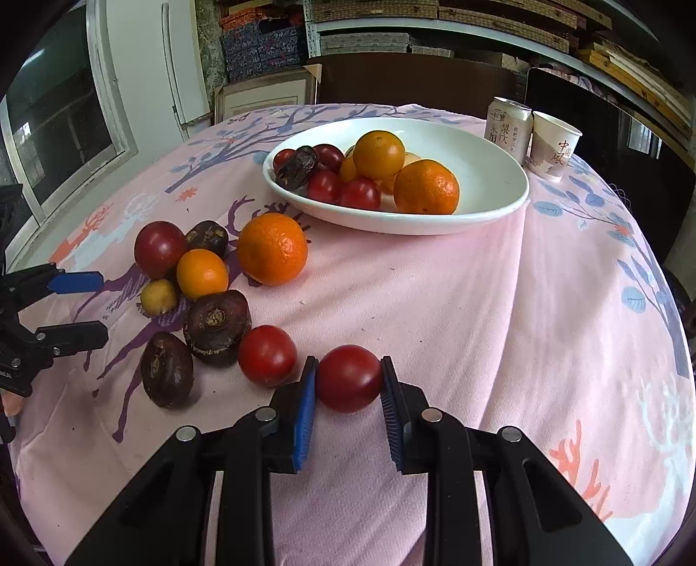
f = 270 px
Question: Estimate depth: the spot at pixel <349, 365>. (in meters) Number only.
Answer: 0.106

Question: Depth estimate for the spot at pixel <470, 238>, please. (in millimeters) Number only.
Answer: 187

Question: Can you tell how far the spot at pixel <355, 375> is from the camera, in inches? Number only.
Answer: 4.1

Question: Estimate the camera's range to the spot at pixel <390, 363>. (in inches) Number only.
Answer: 4.4

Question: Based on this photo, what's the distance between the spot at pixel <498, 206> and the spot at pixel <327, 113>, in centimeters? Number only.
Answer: 41.4

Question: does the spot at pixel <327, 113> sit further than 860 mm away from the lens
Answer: Nope

